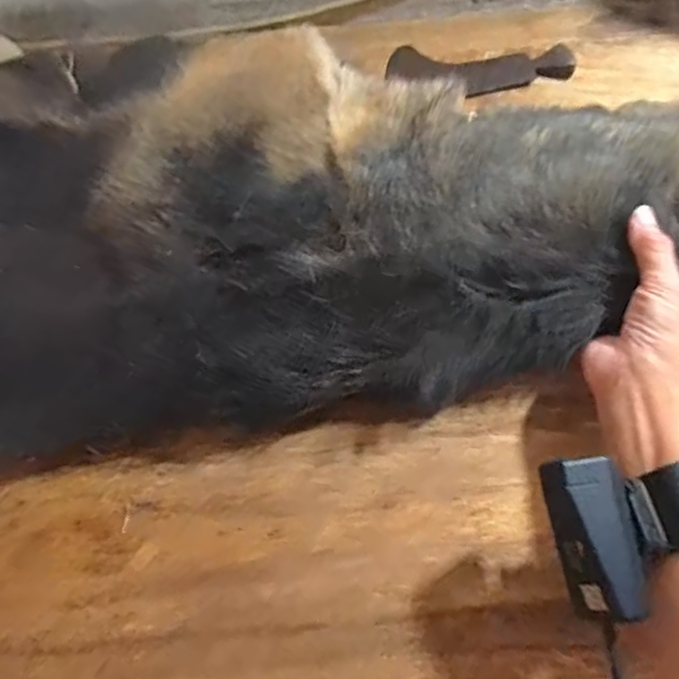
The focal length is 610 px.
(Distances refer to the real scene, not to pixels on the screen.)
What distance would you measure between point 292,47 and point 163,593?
371 millimetres

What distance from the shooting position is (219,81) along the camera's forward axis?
441mm

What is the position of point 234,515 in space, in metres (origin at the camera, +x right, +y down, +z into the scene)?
(-0.058, 0.100, 0.371)

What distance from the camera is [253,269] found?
13.76 inches

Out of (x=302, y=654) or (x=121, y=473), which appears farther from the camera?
(x=121, y=473)

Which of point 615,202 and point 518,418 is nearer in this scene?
point 615,202

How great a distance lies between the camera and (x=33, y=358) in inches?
14.80

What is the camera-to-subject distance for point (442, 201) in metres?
0.374

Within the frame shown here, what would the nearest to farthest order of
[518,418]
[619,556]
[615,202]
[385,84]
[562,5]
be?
[619,556], [615,202], [518,418], [385,84], [562,5]

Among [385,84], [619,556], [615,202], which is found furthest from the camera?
[385,84]

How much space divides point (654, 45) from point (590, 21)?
0.062 meters

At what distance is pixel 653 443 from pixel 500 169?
192mm

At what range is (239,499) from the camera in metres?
0.376

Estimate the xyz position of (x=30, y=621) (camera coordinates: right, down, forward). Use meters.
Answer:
(-0.160, 0.147, 0.356)

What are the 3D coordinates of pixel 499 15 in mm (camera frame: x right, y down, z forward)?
(152, -306, 533)

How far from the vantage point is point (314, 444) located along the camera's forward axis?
0.384 m

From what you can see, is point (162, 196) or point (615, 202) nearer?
point (615, 202)

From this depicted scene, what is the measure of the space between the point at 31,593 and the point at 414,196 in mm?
309

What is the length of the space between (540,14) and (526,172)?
10.16 inches

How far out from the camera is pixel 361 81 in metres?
0.422

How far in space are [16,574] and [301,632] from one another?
16.1 centimetres

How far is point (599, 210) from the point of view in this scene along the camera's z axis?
34.0 centimetres

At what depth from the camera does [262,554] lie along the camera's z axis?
360mm
